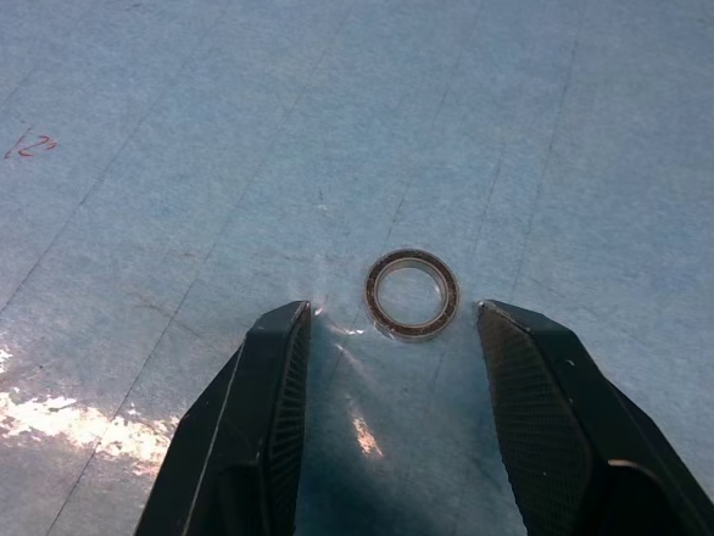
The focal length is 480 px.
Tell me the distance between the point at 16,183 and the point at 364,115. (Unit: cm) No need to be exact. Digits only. 9
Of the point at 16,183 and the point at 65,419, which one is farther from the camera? point at 16,183
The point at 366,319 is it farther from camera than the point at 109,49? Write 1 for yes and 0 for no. 0
